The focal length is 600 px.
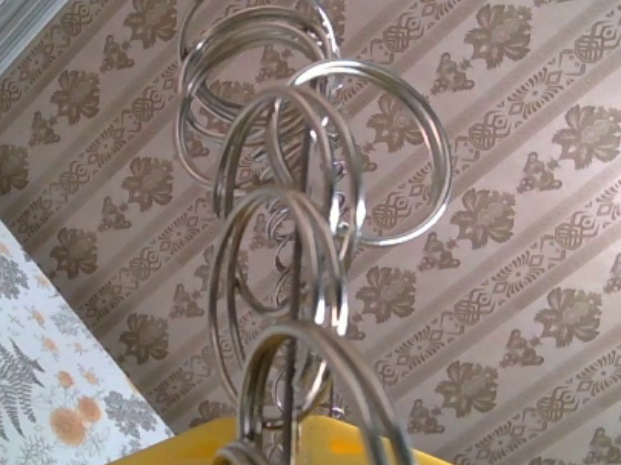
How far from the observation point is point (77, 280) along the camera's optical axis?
0.745 metres

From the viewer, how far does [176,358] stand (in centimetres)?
73.8

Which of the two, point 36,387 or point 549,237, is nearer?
point 36,387

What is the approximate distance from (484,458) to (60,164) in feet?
2.034

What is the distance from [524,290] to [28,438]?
0.526 m

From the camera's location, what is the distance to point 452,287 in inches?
27.12

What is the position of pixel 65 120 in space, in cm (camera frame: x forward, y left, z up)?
(72.2, 30.7, 14.0)

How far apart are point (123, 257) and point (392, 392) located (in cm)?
36.4

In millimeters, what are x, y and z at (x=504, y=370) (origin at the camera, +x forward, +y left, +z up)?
(693, -216, -155)

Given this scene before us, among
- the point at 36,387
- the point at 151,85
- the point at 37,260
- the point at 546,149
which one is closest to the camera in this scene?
the point at 36,387

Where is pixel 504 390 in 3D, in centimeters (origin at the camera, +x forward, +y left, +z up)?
(69.6, -21.7, -17.8)

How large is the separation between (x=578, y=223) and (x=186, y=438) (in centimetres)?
65.7

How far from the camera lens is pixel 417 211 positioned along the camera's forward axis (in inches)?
26.89

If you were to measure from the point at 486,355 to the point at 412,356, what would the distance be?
0.081 meters

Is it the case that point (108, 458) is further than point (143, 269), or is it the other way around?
point (143, 269)

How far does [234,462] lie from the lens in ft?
0.237

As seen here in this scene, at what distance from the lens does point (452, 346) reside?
2.286 feet

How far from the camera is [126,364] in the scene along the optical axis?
2.454ft

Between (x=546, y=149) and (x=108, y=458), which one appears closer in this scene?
(x=108, y=458)

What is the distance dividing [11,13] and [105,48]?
0.119m

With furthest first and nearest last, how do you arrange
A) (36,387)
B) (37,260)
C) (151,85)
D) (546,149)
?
1. (37,260)
2. (151,85)
3. (546,149)
4. (36,387)

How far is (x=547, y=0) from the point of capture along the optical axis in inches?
25.19

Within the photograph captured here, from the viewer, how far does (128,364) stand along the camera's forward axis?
29.41 inches
